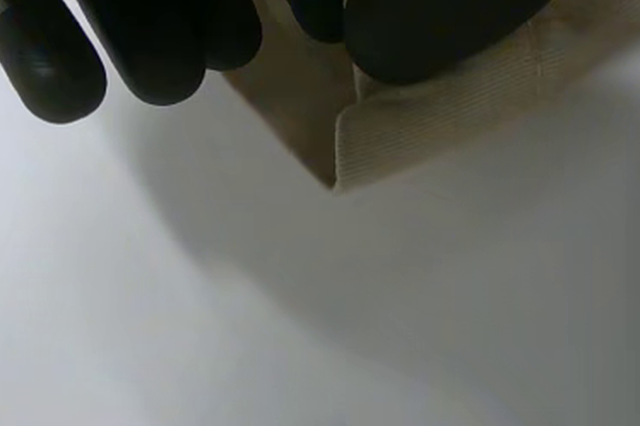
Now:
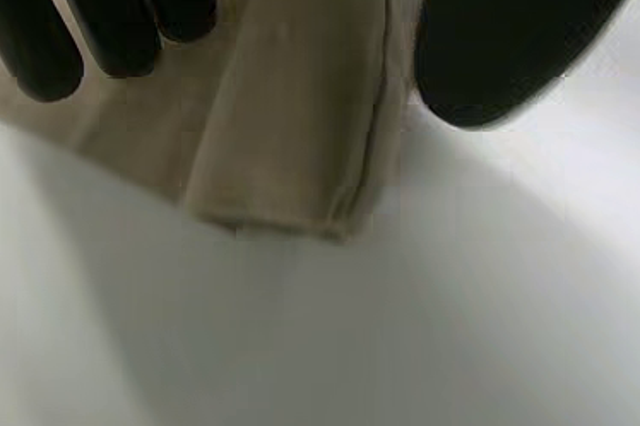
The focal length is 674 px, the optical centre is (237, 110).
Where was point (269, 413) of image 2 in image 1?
out of view
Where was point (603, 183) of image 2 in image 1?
out of view
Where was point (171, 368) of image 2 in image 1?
out of view
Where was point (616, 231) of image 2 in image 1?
out of view
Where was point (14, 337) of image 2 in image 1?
out of view
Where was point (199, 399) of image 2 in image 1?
out of view
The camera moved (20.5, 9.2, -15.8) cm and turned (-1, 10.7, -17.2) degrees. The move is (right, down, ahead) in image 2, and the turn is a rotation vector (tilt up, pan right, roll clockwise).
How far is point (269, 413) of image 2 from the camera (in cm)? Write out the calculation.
Match in image 1: out of view, so can't triangulate
Depth by eye ≈ 14.4 cm
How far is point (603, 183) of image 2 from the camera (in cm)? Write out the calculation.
Match in image 1: out of view, so can't triangulate
Depth by eye ≈ 15.3 cm
